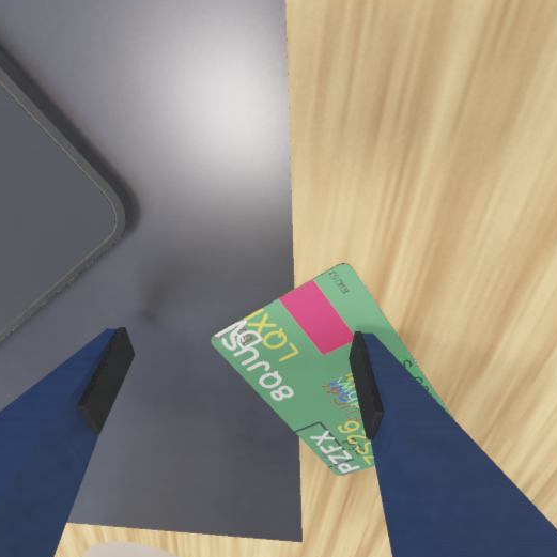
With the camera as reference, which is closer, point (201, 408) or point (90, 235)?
point (90, 235)

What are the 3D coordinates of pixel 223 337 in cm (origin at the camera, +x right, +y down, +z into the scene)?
(-1.9, 2.0, 11.1)

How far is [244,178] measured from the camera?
0.086 metres

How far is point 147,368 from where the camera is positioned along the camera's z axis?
12.2 cm

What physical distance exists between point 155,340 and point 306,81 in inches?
3.64

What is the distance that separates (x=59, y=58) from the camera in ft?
0.250

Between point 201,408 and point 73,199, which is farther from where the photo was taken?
point 201,408

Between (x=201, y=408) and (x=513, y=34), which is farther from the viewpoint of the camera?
(x=201, y=408)

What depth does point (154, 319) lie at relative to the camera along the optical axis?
11.1cm

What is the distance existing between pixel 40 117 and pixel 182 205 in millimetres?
38

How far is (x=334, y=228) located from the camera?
91mm

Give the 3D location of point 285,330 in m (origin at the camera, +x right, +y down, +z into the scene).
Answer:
(0.002, 0.017, 0.108)

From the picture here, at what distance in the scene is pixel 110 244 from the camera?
91 millimetres

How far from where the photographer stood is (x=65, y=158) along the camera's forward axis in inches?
3.12

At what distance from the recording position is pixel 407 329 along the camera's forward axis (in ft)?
0.346

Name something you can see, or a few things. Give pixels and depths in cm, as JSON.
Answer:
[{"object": "card", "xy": [314, 361], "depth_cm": 11.3}]

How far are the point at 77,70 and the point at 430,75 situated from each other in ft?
0.270
